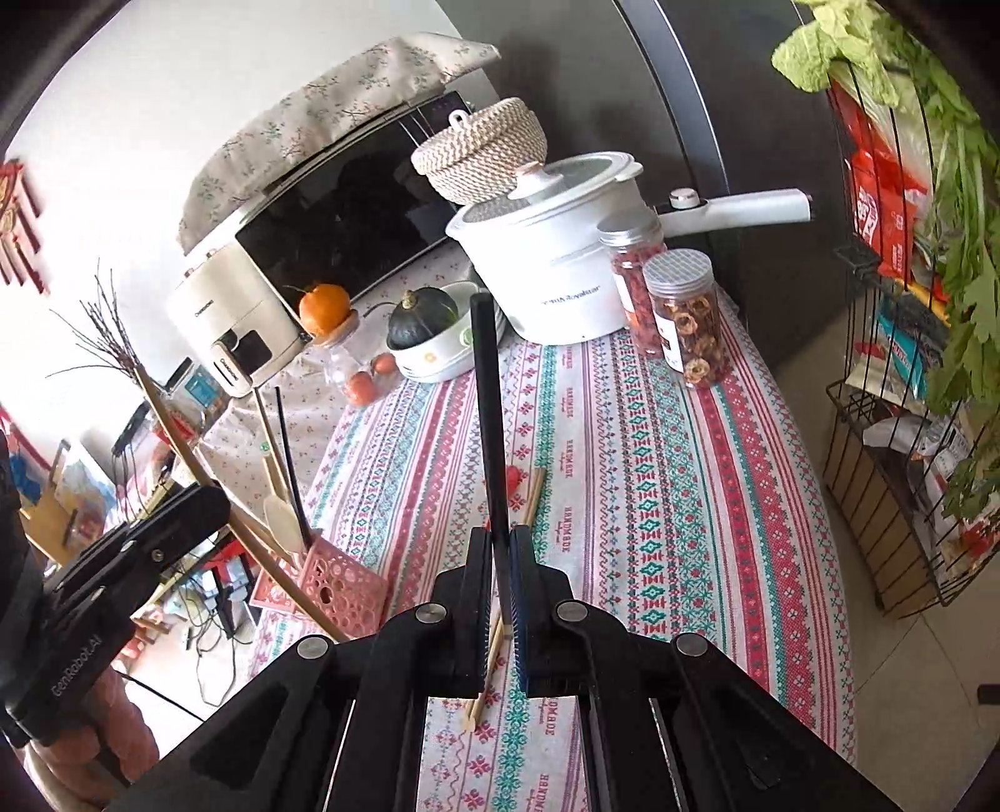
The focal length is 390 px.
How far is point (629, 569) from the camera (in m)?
0.256
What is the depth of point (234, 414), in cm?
68.0
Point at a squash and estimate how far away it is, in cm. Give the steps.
Location: (425, 311)
Edges: (387, 328), (454, 300)
Span in pixels = √((454 - 387)² + (328 - 300)²) = 73 px
True span ≈ 9.7 cm
Distance = focal length · true span / span in pixels = 390 · 9.7 / 73 = 51.8 cm
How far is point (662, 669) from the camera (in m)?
0.065
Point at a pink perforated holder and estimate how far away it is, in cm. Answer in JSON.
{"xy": [349, 593], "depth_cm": 29.6}
